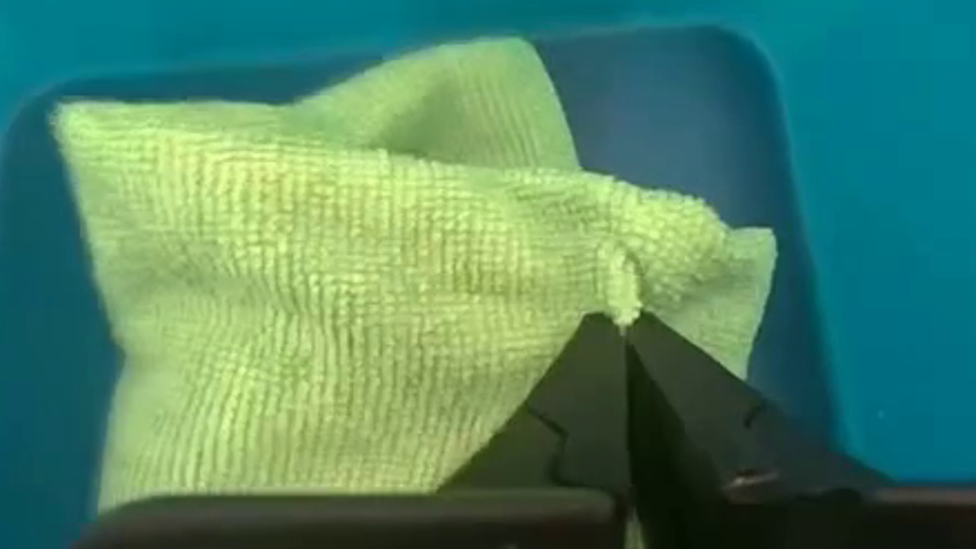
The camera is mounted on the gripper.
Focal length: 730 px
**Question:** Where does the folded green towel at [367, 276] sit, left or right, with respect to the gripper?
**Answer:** left

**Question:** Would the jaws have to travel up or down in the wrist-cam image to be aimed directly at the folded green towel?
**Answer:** up

